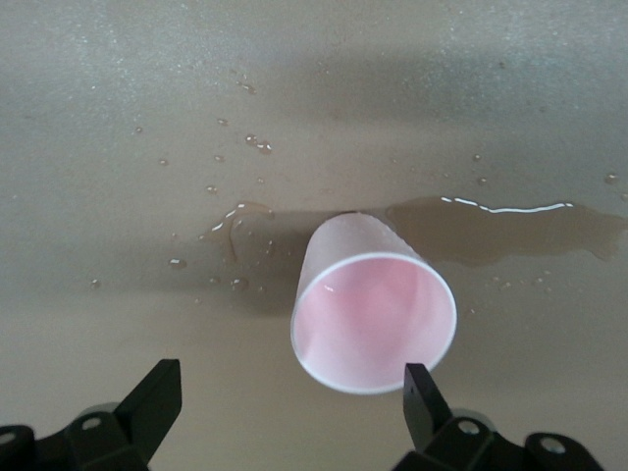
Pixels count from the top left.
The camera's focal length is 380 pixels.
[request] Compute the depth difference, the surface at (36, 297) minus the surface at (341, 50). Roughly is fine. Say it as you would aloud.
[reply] five centimetres
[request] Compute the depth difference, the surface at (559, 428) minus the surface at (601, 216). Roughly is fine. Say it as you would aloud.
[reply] eight centimetres
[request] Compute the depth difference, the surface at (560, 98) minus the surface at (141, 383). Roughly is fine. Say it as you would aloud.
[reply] nine centimetres
